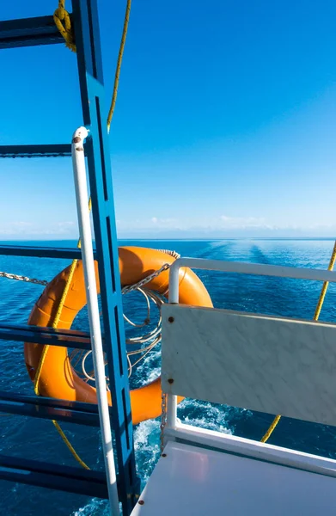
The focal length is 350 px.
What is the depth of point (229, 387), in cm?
78.4
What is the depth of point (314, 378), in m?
0.731
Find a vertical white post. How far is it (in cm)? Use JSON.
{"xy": [174, 301], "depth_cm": 80.5}
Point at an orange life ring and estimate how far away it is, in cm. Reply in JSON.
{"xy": [76, 300], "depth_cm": 129.2}
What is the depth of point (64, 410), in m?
0.909
